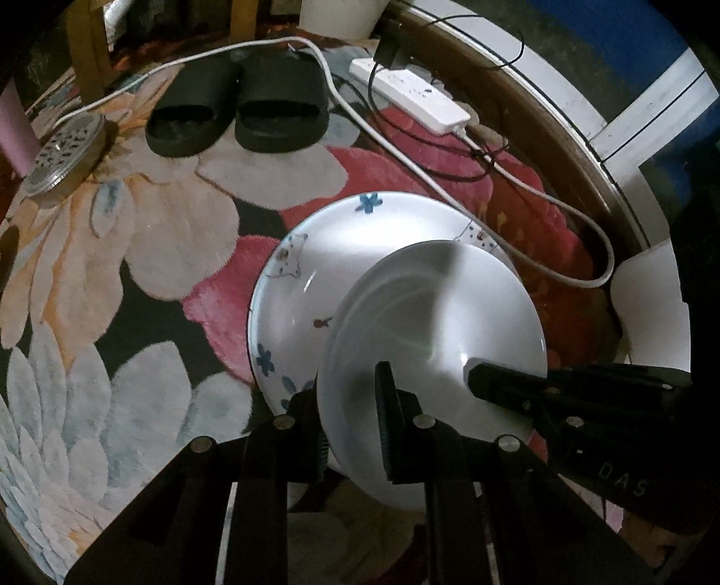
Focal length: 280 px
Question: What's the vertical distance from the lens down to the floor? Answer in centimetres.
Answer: ~19.6 cm

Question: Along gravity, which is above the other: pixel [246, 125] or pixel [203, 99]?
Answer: pixel [203, 99]

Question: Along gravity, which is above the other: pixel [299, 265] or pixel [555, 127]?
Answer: pixel [555, 127]

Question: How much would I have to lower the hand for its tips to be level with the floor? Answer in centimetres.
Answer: ~6.6 cm

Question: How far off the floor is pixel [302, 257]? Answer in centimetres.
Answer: ~4.2 cm

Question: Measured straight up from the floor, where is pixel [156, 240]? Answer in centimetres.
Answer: ~0.0 cm

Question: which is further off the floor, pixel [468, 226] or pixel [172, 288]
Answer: pixel [468, 226]

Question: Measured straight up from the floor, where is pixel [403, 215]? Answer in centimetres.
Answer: ~5.0 cm

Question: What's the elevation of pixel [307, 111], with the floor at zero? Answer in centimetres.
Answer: ~2.3 cm

